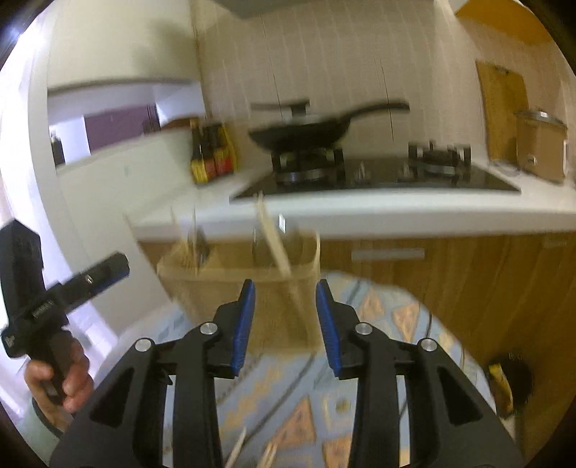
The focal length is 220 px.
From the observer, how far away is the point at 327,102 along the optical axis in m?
0.782

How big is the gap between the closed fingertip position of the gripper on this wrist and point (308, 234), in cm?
12.3

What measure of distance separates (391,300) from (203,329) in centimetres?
31.2

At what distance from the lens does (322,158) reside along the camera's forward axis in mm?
643

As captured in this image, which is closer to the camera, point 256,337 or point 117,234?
point 256,337

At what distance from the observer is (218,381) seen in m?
0.237

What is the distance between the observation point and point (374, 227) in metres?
0.358

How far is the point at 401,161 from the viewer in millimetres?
612

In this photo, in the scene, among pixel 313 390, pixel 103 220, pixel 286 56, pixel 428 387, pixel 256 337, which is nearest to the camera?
pixel 428 387

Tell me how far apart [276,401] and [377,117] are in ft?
3.093

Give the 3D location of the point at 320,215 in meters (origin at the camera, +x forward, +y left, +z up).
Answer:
(0.375, -0.058, 0.033)

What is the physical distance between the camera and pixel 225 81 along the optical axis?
32.69 inches

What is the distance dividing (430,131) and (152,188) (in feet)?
3.584

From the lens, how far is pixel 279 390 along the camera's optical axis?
218 millimetres

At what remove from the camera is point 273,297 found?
20.7 centimetres

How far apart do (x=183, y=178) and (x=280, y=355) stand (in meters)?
0.779

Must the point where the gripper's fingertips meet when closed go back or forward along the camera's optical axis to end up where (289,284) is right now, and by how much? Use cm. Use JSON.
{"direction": "forward", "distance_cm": 6.6}

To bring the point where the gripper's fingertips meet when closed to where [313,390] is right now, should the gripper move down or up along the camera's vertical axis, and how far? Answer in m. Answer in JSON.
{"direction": "down", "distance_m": 0.148}

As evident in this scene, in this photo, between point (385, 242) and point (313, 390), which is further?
point (385, 242)

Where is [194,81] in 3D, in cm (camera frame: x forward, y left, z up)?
(82.1, 44.9, 74.4)

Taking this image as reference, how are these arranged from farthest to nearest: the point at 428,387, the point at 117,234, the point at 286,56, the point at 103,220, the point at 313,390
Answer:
the point at 286,56, the point at 117,234, the point at 103,220, the point at 313,390, the point at 428,387

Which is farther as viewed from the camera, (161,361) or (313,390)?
(313,390)

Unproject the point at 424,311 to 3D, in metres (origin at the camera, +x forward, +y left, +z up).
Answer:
(0.271, -0.207, -0.116)

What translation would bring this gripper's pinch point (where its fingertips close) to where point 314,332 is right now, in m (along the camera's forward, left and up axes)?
(0.108, -0.031, -0.077)

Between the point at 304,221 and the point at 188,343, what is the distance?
33.5cm

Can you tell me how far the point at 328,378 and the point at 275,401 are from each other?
0.229 feet

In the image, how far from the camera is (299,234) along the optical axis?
0.810 feet
